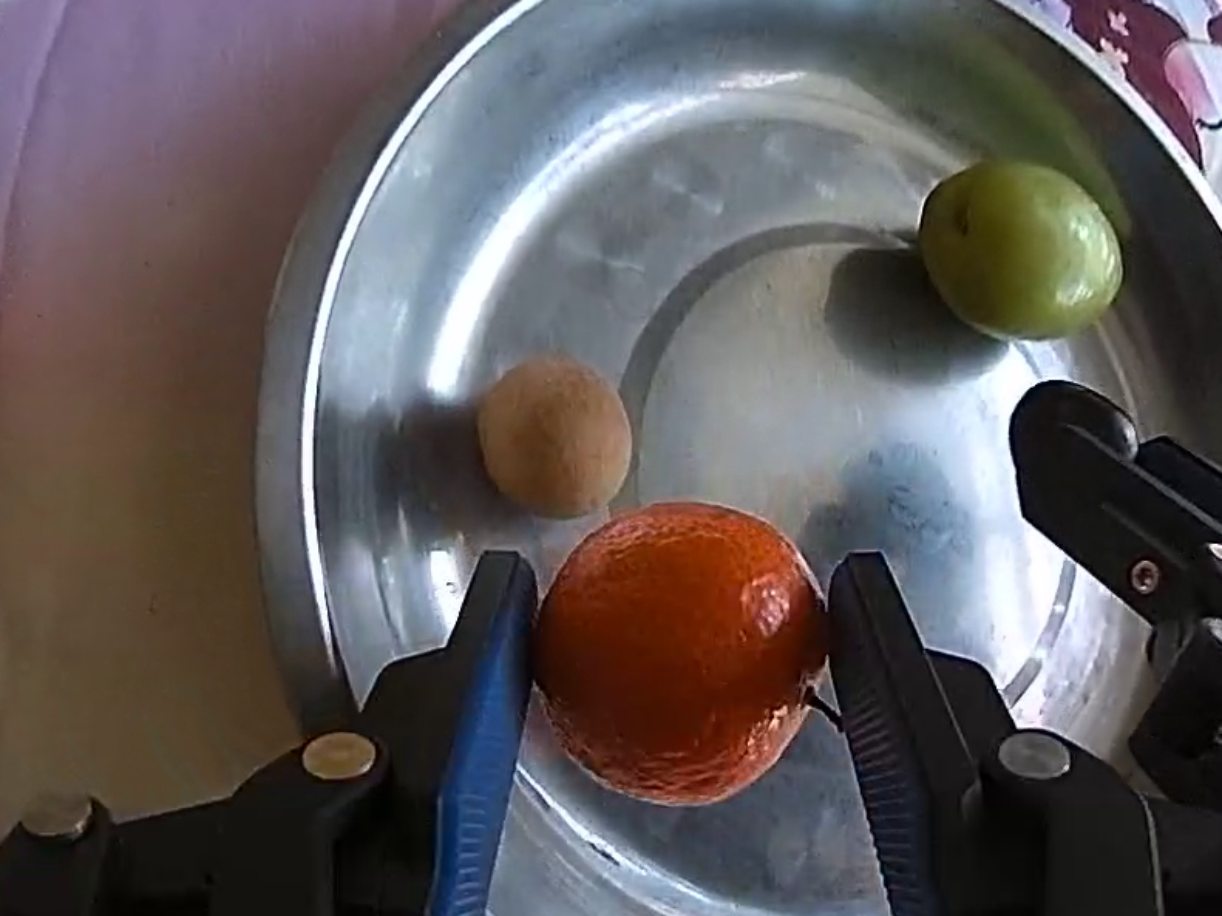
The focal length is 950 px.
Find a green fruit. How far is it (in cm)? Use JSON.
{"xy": [1017, 247], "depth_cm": 18.3}
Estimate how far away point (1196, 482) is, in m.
0.159
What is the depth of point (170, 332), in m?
0.145
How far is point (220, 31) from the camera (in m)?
0.165
